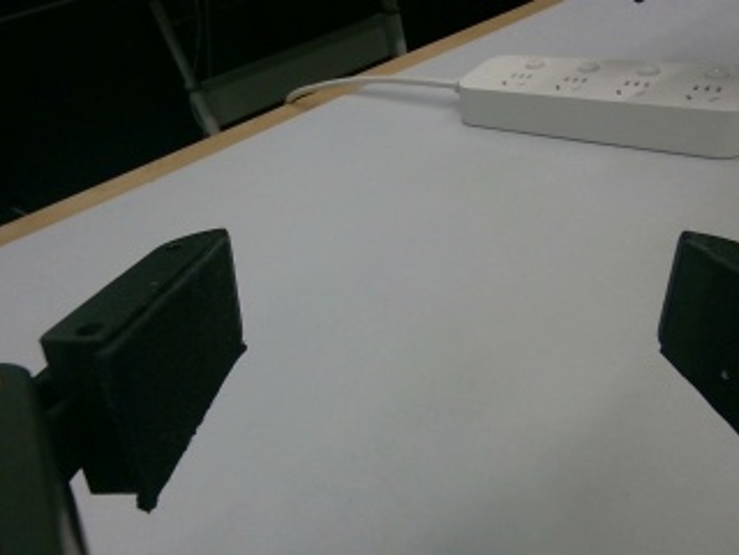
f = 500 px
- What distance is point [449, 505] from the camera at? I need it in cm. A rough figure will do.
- 18 cm
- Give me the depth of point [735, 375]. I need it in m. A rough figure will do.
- 0.08 m
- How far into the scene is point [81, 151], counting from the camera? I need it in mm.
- 1534 mm
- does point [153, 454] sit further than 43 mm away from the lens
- yes
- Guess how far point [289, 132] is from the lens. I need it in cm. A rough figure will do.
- 48 cm
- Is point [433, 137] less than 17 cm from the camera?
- no
